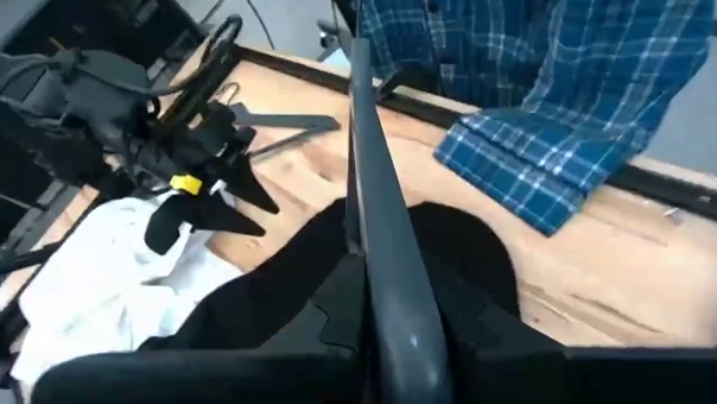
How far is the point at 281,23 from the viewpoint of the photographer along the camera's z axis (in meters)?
2.159

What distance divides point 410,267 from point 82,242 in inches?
28.29

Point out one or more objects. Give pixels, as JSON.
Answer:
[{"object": "hanger", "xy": [372, 204]}]

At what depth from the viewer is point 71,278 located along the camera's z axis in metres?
0.599

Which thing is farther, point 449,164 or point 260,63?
point 260,63

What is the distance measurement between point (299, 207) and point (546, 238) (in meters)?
0.321

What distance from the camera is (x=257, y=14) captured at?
2.285 meters

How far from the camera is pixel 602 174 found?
0.372m

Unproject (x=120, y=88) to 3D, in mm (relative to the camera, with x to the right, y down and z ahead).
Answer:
(-211, -100, 332)

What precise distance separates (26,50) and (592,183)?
1185 mm

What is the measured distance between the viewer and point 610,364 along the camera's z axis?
35mm

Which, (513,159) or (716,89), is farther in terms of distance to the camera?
(716,89)

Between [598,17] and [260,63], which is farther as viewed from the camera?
[260,63]

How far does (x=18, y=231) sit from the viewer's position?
236.2cm

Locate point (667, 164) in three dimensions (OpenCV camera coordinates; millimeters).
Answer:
(296, -36, 369)

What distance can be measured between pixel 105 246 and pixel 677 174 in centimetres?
76.2

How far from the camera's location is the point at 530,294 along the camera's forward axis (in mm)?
369

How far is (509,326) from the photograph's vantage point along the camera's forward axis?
6.5 centimetres
